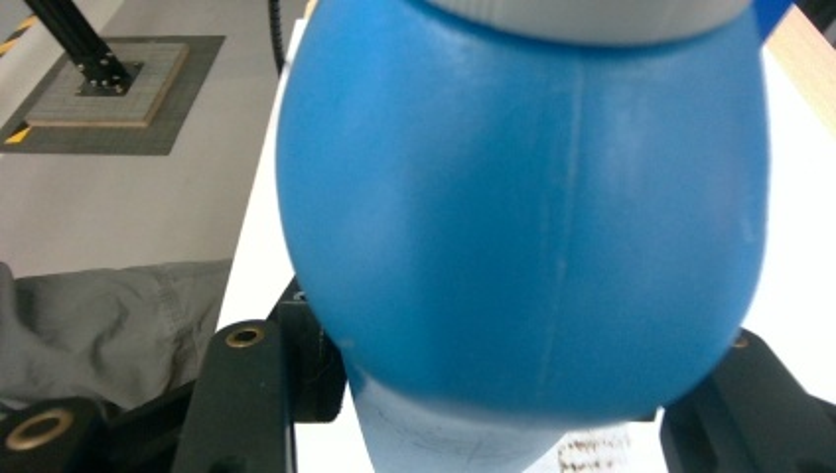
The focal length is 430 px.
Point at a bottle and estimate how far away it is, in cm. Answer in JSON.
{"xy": [523, 162], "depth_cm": 4.4}
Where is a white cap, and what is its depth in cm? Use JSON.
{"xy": [588, 22], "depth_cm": 4.2}
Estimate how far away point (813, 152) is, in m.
0.36
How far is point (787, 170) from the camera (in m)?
0.35
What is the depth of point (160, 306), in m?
0.42
